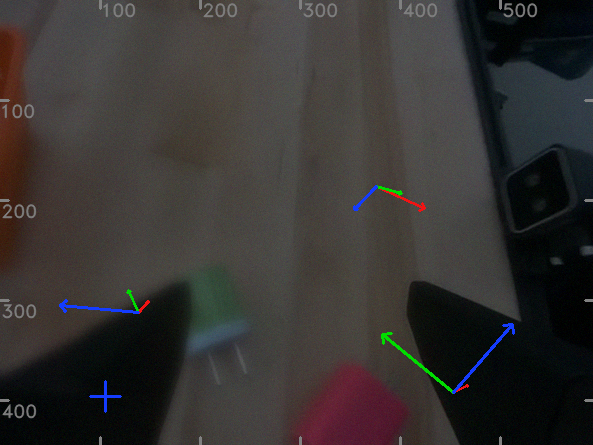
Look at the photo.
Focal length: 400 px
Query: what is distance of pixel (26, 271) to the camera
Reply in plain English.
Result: Along the camera's viewing axis, pixel (26, 271) is 18.2 cm out.
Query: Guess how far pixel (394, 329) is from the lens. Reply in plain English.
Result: The depth of pixel (394, 329) is 21.9 cm.
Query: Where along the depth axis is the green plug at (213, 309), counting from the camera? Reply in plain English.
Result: The camera is separated from the green plug at (213, 309) by 16.9 cm.
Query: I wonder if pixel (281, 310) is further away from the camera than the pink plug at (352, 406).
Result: yes
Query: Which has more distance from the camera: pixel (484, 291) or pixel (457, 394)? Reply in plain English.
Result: In terms of distance to the camera, between pixel (457, 394) and pixel (484, 291) the larger belongs to pixel (484, 291).
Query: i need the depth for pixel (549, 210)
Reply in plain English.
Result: Pixel (549, 210) lies at roughly 23.8 cm from the camera.
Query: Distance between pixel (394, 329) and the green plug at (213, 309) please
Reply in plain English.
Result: The green plug at (213, 309) lies at a distance from pixel (394, 329) of about 10.3 cm.
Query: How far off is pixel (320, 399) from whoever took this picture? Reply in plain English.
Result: Pixel (320, 399) lies at roughly 17.3 cm from the camera.
